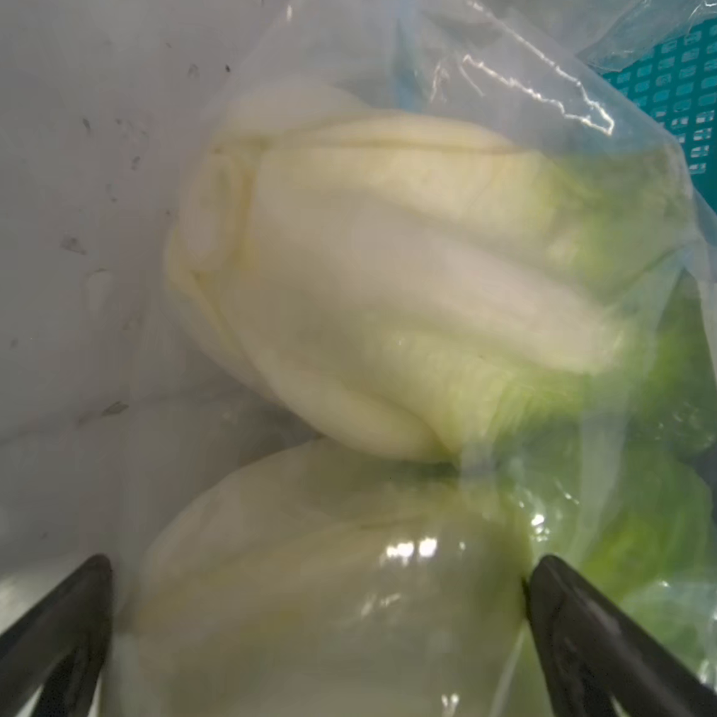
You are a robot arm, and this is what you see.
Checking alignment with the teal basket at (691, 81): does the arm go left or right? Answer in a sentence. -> In this image, the teal basket sits on the gripper's right.
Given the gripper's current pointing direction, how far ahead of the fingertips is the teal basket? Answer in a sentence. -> In the gripper's forward direction, the gap from the tips to the teal basket measures 0.259 m.
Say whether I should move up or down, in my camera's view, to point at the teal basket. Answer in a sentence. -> In the wrist camera frame, the gripper points at the teal basket by going up.
